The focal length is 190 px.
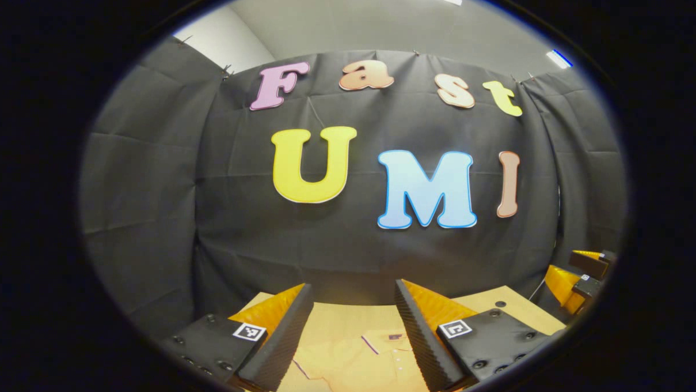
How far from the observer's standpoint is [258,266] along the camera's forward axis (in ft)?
2.25

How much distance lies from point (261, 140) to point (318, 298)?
84.8 cm

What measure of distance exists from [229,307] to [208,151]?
1008 mm

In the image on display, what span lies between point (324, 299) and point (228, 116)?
1221 millimetres

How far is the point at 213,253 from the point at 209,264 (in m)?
0.09

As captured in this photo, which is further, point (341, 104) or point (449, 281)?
point (341, 104)

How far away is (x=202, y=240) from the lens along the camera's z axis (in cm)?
73.0

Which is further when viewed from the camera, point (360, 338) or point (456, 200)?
point (456, 200)

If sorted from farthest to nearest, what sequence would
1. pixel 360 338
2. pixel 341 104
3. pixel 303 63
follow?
pixel 303 63 > pixel 341 104 > pixel 360 338

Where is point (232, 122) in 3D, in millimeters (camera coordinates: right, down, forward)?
(-667, -484, 834)

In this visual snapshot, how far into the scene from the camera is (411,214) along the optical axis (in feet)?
2.15

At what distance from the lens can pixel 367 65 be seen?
2.735 ft

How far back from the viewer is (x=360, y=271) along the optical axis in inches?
25.56

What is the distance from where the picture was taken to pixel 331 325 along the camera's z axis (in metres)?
0.49

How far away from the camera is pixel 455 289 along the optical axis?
0.60 metres

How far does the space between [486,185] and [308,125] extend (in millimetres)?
854

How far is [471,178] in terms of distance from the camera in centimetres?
64.8

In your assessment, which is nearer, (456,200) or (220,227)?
(456,200)

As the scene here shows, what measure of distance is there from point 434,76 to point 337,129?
68.4 centimetres

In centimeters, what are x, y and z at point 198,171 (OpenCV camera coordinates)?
(-85.7, -16.4, 79.3)

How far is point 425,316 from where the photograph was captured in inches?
3.14

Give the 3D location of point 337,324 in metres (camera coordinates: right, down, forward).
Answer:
(-0.042, 0.511, 0.496)

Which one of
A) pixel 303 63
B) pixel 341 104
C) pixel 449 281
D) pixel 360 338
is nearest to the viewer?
pixel 360 338
